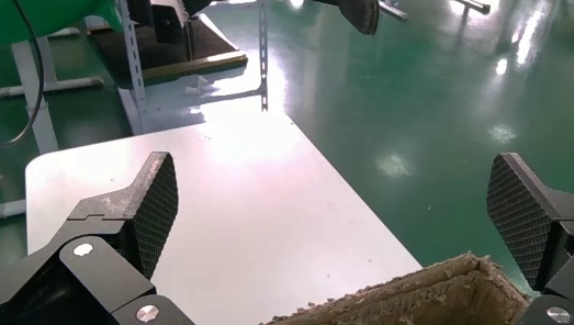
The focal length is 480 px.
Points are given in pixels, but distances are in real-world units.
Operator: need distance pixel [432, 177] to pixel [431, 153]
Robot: Approx. 0.6 feet.
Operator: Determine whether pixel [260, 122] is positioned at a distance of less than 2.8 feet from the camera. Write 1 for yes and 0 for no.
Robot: 0
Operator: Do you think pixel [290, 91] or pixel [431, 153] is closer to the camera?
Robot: Pixel [431, 153].
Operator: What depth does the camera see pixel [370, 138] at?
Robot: Approx. 7.7 feet.
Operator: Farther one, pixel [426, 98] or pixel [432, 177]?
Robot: Pixel [426, 98].
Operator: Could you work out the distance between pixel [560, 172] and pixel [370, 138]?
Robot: Approx. 2.9 feet.
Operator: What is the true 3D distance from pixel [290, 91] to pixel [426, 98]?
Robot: Approx. 2.6 feet.
